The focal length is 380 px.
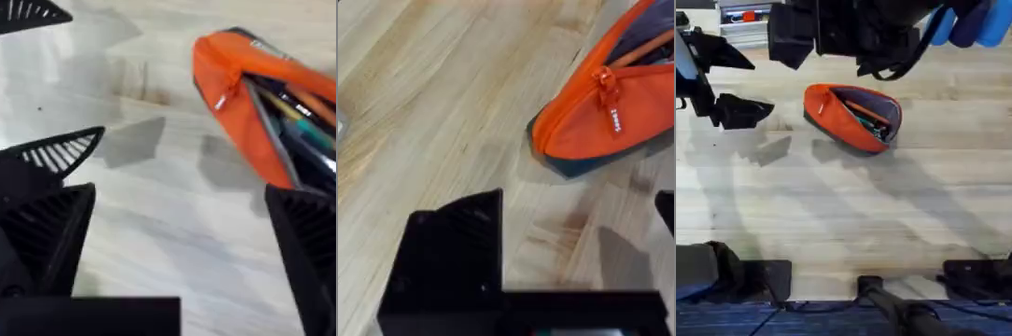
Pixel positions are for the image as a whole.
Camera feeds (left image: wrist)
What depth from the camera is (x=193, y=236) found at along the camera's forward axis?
45.5 centimetres

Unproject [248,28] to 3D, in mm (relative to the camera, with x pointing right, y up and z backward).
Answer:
(86, 148, -398)

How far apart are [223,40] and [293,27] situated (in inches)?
3.44

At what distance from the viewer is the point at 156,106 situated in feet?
1.46

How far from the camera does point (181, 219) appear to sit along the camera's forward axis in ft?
1.50

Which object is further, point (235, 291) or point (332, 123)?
point (235, 291)

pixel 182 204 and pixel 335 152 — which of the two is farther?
pixel 182 204

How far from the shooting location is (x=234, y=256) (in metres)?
0.44

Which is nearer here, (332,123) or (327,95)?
(327,95)

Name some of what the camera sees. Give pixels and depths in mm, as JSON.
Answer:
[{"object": "pens", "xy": [318, 134], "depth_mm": 354}]

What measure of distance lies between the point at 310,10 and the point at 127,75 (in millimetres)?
211

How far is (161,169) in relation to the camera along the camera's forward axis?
1.497 ft

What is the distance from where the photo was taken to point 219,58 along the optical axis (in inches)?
13.05

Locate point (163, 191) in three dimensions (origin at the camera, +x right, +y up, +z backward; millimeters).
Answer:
(-6, -28, -460)

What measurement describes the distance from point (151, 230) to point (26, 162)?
216 mm

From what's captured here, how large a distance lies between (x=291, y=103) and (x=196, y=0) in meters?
0.16

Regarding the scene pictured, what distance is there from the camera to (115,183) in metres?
0.48

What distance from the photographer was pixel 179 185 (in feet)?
1.48
